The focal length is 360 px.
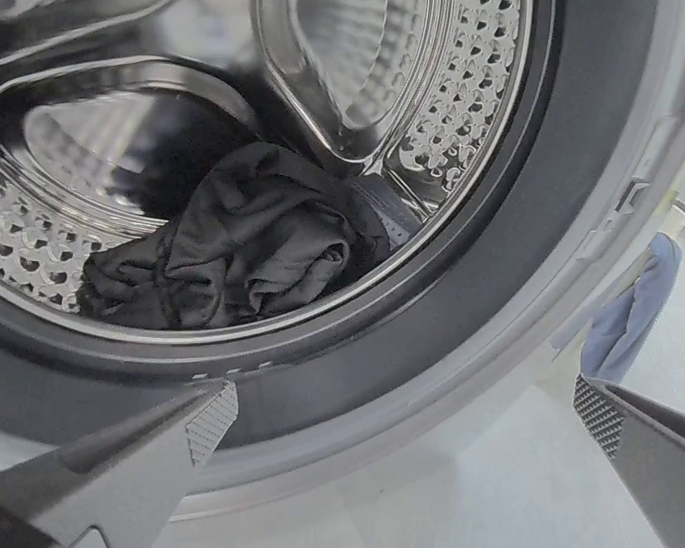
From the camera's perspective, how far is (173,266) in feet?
0.857

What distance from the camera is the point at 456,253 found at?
20.8 cm

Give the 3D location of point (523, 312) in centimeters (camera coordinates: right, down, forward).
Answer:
(9.6, 2.4, 18.0)

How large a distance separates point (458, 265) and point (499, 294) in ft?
0.110

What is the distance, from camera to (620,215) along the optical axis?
15.9 centimetres

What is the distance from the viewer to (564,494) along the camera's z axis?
18.14 inches

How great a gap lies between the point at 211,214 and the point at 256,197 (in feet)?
0.126

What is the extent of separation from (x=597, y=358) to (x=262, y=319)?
49.5 cm

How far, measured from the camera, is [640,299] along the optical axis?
382mm

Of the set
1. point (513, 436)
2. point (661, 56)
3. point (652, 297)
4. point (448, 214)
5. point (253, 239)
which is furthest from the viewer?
point (513, 436)

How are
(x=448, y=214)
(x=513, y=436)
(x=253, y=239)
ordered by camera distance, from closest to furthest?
1. (x=448, y=214)
2. (x=253, y=239)
3. (x=513, y=436)

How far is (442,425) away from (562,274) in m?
0.156

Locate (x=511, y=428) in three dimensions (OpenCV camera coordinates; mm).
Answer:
(271, 270, 546)

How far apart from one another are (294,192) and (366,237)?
0.067 m

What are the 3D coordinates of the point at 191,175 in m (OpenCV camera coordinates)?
(-0.161, -0.098, 0.358)

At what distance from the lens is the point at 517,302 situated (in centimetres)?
17.2

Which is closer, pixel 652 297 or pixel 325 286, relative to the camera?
pixel 325 286

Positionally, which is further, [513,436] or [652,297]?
[513,436]

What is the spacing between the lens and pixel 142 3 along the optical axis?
22.0 centimetres

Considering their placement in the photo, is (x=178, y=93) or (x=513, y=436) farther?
(x=513, y=436)

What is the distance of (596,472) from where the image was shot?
1.599ft

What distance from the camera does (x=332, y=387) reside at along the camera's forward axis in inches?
8.01

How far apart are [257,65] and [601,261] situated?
319 millimetres
